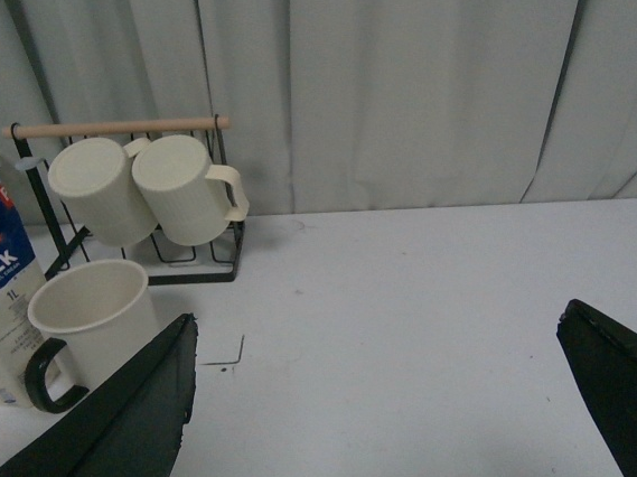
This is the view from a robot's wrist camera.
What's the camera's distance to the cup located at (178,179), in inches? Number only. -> 16.8
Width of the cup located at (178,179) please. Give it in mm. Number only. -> 87
